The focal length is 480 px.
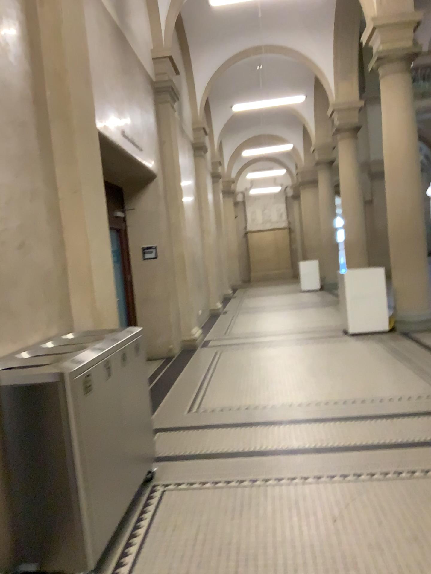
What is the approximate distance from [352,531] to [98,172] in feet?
9.68

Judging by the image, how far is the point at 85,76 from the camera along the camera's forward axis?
3758mm

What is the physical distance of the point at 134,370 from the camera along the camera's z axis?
9.61ft

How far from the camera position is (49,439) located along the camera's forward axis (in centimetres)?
206

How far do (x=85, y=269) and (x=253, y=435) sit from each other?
1827 millimetres

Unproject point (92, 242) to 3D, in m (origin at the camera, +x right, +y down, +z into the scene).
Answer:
(-0.91, -0.32, 3.54)

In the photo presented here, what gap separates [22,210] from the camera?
9.55 ft

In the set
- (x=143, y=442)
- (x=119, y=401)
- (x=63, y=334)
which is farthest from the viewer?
(x=63, y=334)

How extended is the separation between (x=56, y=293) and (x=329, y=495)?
2.15 meters

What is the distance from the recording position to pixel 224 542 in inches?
95.0

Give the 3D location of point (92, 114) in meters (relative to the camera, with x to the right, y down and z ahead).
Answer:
(-0.99, -1.36, 3.82)

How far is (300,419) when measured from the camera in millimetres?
4062

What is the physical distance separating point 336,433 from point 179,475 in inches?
50.4

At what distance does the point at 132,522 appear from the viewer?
259 cm

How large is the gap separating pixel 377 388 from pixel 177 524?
265cm

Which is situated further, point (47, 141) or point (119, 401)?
point (47, 141)

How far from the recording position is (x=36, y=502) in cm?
210

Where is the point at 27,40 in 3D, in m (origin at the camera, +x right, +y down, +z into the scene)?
(-1.24, -1.61, 3.16)

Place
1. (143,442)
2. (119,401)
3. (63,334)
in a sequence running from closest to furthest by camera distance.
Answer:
(119,401), (143,442), (63,334)

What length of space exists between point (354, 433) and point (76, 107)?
3242 mm

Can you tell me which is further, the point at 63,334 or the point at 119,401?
the point at 63,334

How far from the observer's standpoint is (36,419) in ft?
6.78
